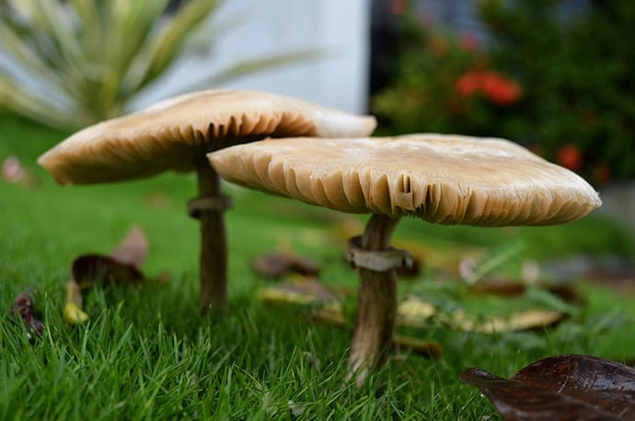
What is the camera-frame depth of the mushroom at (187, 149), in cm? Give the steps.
Opposite edges: (370, 116), (203, 309)
Actual size parallel to the image plane ~ 8.7 cm
Size in the image = sqrt((370 - 203)**2 + (309 - 116)**2) = 255 px
Focal length ~ 900 px
Depth = focal length * actual size / size in the image = 900 * 8.7 / 255 = 30.7 cm
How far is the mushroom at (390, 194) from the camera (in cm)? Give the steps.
Opposite edges: (348, 378), (597, 193)
Actual size parallel to the image plane ~ 9.1 cm
Size in the image = sqrt((597 - 348)**2 + (378 - 193)**2) = 310 px
Depth = focal length * actual size / size in the image = 900 * 9.1 / 310 = 26.4 cm
